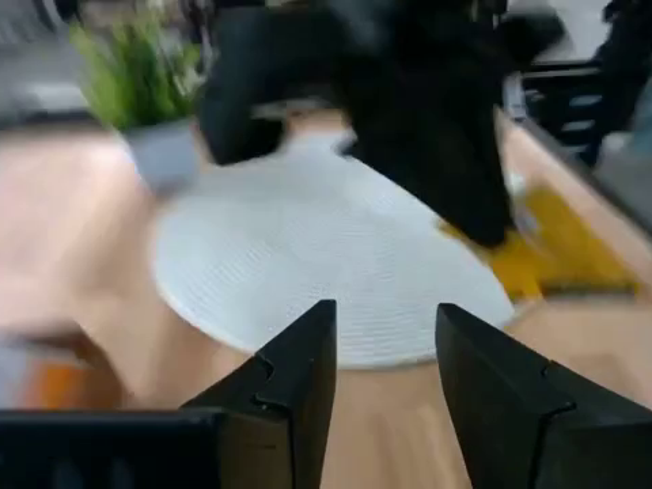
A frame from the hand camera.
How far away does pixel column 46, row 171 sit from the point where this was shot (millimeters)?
550 millimeters
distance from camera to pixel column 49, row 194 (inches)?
19.9 inches
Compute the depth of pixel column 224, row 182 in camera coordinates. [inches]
19.8 inches
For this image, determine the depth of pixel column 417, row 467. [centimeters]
23.3 centimeters
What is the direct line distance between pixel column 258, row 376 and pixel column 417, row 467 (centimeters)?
20.4 centimeters
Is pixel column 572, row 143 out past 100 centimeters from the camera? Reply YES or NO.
NO
